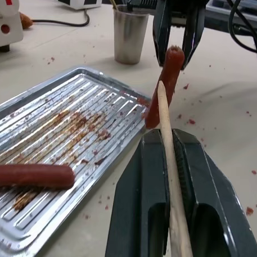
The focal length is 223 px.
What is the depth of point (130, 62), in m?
0.398
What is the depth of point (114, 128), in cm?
24.9
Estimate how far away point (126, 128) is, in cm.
25.2
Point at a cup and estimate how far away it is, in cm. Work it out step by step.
Location: (129, 34)
Edges: (114, 34), (144, 34)
Apparent size = 144 − 114 = 30 px
Actual size ≈ 5.2 cm
Distance from the camera = focal length × actual size ÷ apparent size = 223 × 5.2 ÷ 30 = 38.7 cm
